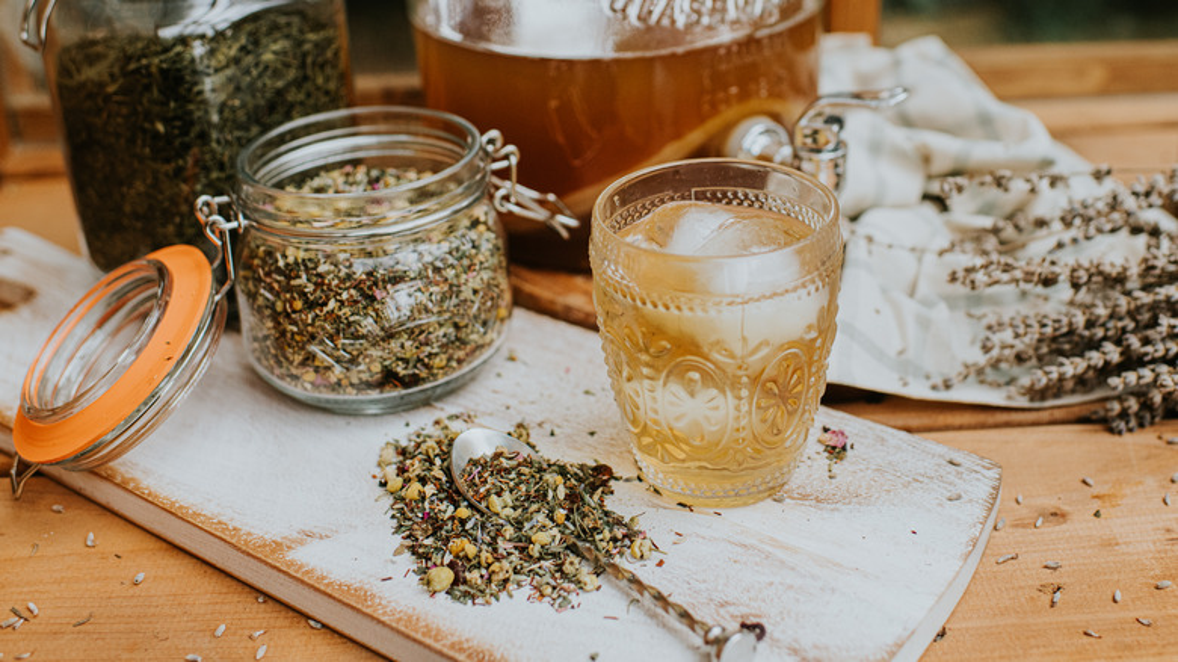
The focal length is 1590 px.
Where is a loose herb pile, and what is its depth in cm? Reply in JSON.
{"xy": [517, 529], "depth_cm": 51.5}
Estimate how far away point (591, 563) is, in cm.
50.4
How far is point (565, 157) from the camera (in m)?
0.633
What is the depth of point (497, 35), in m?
0.617
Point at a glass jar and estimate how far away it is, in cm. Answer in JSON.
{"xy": [372, 256], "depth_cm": 55.5}
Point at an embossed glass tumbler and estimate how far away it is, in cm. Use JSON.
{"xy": [716, 319], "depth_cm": 49.0}
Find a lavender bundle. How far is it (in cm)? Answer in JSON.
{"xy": [1095, 301], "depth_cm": 60.1}
